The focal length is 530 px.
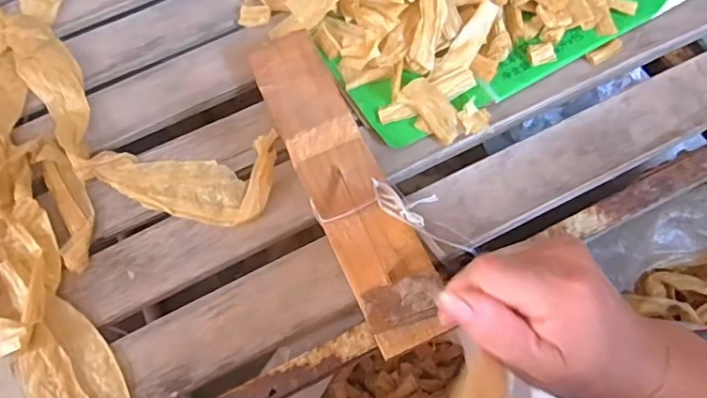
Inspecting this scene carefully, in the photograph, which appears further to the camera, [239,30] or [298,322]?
[239,30]

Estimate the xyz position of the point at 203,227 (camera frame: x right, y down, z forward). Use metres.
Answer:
(-0.119, 0.023, 0.423)

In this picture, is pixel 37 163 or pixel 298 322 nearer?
pixel 298 322

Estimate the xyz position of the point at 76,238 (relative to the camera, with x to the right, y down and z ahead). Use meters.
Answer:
(-0.217, 0.031, 0.418)

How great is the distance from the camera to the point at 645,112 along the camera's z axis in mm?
440

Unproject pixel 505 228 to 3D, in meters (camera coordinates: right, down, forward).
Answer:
(0.117, 0.023, 0.408)

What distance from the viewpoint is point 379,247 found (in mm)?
385

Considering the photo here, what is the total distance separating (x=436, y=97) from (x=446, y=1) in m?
0.08

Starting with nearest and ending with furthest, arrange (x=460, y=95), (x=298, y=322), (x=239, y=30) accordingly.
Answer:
(x=298, y=322) < (x=460, y=95) < (x=239, y=30)

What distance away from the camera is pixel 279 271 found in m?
0.41

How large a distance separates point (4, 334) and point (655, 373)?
420mm

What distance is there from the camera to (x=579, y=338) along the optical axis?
241mm

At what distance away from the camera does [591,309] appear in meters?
0.24

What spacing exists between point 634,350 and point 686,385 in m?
0.03

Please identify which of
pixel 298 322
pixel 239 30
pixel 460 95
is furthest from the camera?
pixel 239 30

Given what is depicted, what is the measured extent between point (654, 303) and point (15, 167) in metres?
0.62

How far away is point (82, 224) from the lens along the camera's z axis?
1.398ft

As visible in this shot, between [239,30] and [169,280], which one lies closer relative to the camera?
[169,280]

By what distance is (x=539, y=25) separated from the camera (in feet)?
1.51

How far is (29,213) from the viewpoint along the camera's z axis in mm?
416

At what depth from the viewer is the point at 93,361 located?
38.9 cm

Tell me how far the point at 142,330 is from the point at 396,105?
0.26m

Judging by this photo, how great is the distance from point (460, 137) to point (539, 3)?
142mm
